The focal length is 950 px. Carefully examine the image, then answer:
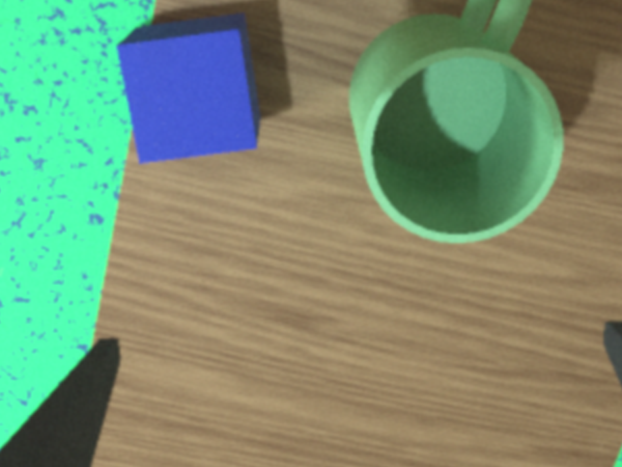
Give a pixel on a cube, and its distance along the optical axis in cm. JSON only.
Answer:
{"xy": [189, 88], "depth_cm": 34.4}

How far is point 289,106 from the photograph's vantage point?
392mm

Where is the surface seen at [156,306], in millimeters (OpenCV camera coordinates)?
(-68, 32, 423)

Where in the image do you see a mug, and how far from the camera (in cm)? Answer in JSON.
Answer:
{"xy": [459, 113], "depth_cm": 39.0}

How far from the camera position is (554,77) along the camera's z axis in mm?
390

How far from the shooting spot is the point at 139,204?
40.6 cm

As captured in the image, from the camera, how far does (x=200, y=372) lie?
43.5cm

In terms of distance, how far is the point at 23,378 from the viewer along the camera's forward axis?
0.43 meters

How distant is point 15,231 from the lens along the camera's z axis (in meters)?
0.41

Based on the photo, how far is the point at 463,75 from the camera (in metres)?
0.39

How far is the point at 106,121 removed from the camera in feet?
1.29
